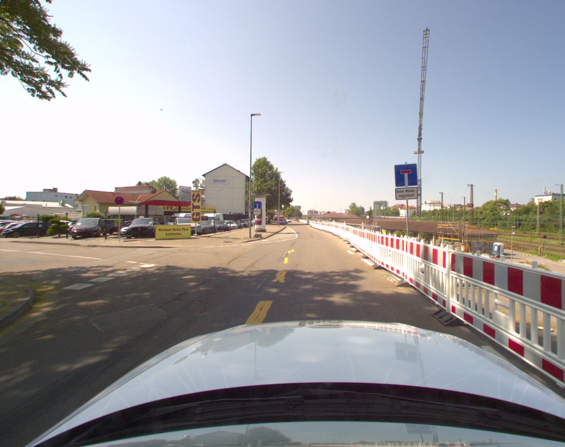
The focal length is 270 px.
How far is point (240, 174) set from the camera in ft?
233

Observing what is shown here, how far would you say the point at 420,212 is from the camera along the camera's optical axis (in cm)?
7269

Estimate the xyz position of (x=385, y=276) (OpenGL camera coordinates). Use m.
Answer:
(2.70, -1.35, -6.80)

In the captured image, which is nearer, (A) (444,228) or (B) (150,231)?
(B) (150,231)

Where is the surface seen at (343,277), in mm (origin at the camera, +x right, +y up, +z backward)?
(1585, -1360, -6840)

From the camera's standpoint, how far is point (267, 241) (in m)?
20.4

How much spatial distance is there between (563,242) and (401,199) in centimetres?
9368

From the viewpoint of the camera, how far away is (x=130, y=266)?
33.5ft

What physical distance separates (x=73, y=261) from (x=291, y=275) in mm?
9193

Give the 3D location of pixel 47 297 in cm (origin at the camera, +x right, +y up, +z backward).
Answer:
(-476, -148, -633)

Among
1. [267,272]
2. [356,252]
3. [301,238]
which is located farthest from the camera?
[301,238]

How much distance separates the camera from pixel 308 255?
11247mm

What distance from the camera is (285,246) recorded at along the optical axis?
51.0 ft

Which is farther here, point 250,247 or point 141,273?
point 250,247

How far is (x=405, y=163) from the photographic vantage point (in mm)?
7208

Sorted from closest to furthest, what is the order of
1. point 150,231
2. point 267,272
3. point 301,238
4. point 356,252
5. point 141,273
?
point 267,272, point 141,273, point 356,252, point 301,238, point 150,231

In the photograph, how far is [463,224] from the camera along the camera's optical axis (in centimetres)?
4697

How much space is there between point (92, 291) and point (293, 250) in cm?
853

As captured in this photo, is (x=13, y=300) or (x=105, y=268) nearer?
(x=13, y=300)

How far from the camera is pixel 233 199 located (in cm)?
7134

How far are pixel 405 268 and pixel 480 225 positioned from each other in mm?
44733

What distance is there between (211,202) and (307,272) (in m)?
66.7

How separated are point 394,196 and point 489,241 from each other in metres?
45.3
